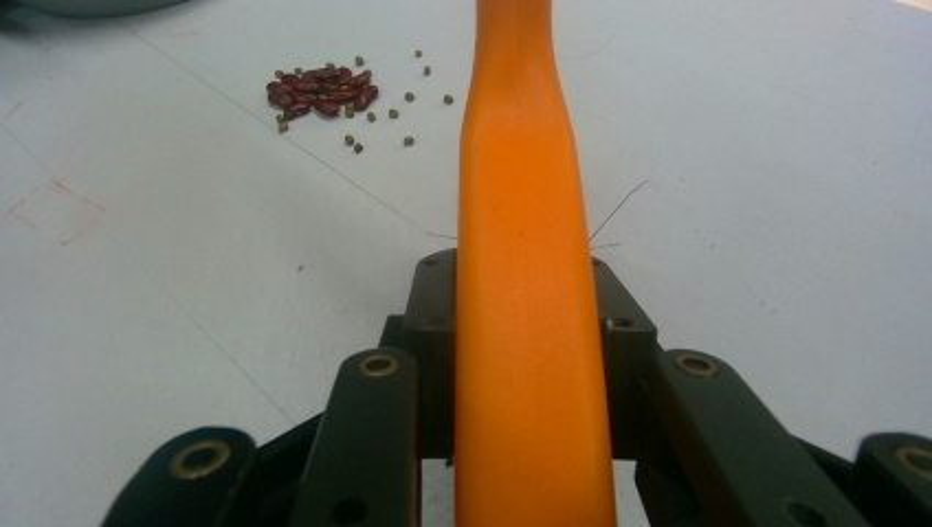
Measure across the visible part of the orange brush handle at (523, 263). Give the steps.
Physical span ≈ 2.3 cm
Edge pixels: (458, 263), (590, 263)
Span in the image = 590 - 458 = 132 px
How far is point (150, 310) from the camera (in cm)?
20.0
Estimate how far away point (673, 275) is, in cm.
19.8
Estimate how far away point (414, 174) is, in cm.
23.2
